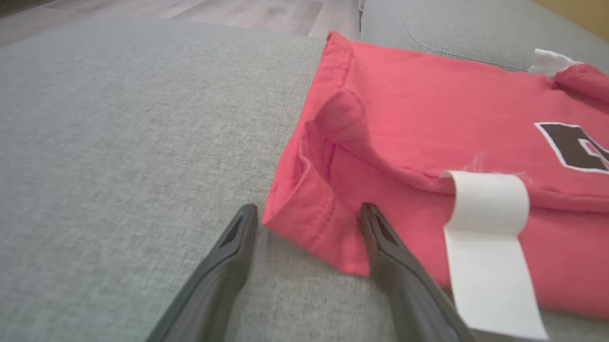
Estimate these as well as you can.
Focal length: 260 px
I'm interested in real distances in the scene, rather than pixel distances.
| spatial distance the point at (498, 237) to the point at (209, 288) | 3.7 inches. |
| the point at (247, 223) distance from viewpoint | 3.5 inches. |
| closer: the point at (345, 261) or the point at (209, 288) | The point at (209, 288). |
| camera depth of the point at (120, 31) | 9.5 inches. |
| direct distance the point at (120, 31)–the point at (61, 190) | 8.2 inches. |
